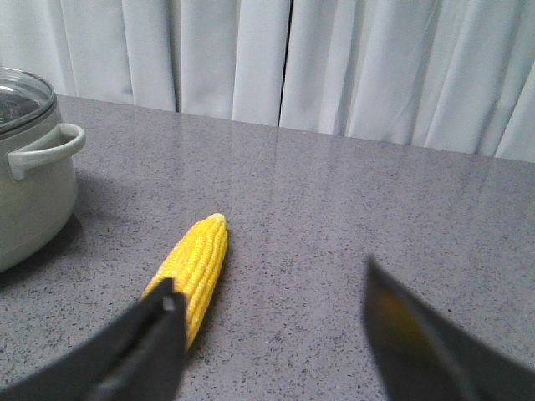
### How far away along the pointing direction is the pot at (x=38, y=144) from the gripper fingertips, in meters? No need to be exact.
0.24 meters

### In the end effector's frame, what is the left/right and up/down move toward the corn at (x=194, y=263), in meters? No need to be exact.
Left 0.06 meters; down 0.11 meters

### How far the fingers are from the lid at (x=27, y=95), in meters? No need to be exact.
0.41 meters

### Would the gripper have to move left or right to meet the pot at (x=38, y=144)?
Left

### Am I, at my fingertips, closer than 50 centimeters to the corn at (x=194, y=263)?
Yes

